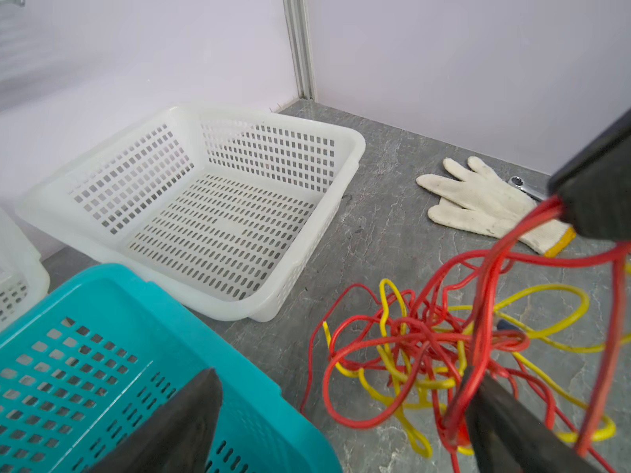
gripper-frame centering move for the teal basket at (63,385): left 22.4 centimeters, down 11.7 centimeters
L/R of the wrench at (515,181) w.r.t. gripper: right
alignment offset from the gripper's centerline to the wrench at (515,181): right 28.6 centimeters, down 3.1 centimeters
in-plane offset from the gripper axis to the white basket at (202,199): left 21.2 centimeters, down 6.2 centimeters
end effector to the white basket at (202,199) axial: 35.3 centimeters
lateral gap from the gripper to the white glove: right 21.0 centimeters
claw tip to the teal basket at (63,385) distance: 26.6 centimeters
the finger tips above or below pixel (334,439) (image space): above
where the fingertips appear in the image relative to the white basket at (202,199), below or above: below
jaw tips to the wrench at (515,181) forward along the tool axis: 33.8 centimeters
